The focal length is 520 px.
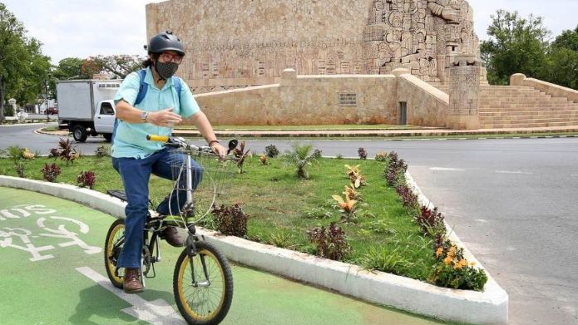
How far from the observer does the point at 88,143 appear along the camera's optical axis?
2047 cm

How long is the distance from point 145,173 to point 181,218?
459 mm

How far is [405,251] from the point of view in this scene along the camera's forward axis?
466 centimetres

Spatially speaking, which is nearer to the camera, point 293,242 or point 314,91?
point 293,242

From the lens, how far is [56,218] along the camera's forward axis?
22.3 ft

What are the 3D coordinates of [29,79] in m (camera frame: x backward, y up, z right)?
(-58.17, 9.45, -29.46)

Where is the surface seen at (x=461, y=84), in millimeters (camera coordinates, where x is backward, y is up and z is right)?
(-21145, 3179, 6981)

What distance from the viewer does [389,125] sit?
79.1 feet

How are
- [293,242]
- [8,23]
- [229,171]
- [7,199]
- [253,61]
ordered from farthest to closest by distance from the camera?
1. [8,23]
2. [253,61]
3. [7,199]
4. [293,242]
5. [229,171]

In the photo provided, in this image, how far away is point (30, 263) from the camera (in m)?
4.92

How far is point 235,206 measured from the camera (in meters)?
5.35

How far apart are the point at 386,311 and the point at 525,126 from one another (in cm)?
2186

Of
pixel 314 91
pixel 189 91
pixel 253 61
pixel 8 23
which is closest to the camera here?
pixel 189 91

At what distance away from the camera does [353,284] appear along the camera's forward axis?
4.06 meters

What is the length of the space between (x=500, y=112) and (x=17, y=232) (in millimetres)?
22735

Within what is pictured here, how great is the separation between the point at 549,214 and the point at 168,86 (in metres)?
5.24

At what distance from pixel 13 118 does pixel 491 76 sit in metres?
51.7

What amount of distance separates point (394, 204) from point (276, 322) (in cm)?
372

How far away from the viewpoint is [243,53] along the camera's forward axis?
3227 centimetres

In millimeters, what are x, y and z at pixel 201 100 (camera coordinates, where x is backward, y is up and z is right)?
(-26092, 3156, -4414)

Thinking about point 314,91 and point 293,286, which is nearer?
point 293,286

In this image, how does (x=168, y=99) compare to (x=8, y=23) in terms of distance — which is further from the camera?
(x=8, y=23)

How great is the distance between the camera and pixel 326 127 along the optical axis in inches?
931
